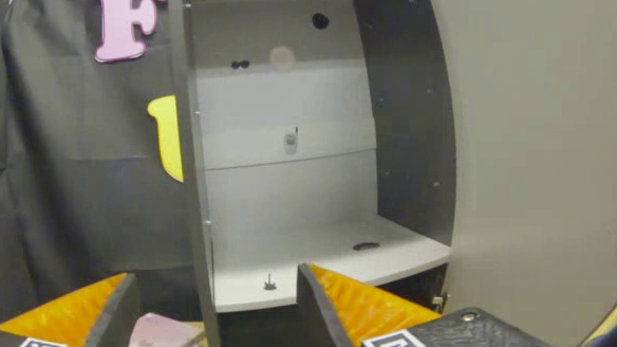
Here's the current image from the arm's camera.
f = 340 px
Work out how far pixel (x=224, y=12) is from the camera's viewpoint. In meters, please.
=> ~0.602 m.
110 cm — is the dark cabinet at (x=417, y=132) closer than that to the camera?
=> Yes.
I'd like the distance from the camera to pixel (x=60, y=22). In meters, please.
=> ~0.805 m.
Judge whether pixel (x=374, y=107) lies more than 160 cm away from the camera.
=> No.
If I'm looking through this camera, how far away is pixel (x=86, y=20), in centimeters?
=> ~83.7 cm.
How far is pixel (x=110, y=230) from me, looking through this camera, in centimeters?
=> ~91.4 cm.
